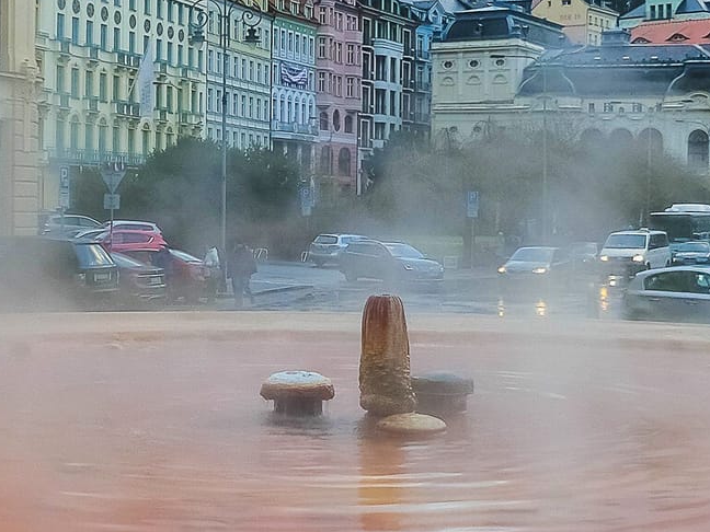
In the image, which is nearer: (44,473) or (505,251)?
(44,473)

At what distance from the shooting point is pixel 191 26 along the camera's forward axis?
239ft

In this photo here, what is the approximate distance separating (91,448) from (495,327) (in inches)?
361

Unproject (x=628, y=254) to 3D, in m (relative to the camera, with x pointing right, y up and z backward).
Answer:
(6.66, 0.28, -35.75)

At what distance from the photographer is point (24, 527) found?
696 cm

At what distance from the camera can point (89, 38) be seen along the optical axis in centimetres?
6329

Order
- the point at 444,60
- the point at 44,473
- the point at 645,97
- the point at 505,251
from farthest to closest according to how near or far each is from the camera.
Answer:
the point at 444,60, the point at 645,97, the point at 505,251, the point at 44,473

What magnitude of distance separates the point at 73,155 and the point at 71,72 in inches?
141

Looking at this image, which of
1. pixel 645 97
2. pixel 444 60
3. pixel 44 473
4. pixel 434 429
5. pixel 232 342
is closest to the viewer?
pixel 44 473

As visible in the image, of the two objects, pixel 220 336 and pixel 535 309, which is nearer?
pixel 220 336

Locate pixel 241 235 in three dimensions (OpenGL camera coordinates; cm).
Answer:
(-349, 92, -4450)

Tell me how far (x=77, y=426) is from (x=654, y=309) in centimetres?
1285

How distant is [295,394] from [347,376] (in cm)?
282

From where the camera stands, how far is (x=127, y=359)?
48.6 ft

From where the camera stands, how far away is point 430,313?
21834 mm

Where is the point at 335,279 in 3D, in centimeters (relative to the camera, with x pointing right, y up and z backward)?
(-53, -37, -3891)

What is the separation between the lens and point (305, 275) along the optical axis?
4073cm

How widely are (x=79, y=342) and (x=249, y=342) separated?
194cm

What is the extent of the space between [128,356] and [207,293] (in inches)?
618

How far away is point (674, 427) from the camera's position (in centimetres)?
1054

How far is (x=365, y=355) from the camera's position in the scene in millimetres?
10822

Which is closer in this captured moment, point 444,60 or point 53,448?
point 53,448

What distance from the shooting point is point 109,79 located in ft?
216
